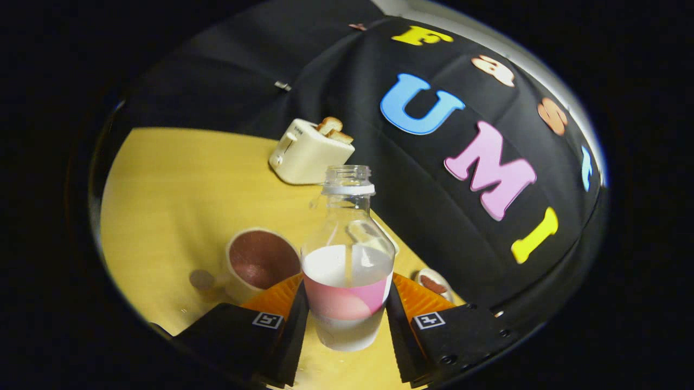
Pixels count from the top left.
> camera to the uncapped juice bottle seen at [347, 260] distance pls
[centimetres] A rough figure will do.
9cm.
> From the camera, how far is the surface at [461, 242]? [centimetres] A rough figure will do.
60cm.
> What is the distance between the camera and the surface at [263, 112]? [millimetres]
829mm.
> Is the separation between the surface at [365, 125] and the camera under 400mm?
No.
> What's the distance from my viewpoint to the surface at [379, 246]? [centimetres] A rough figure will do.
10cm.
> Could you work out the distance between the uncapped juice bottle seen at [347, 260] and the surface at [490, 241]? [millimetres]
737mm.
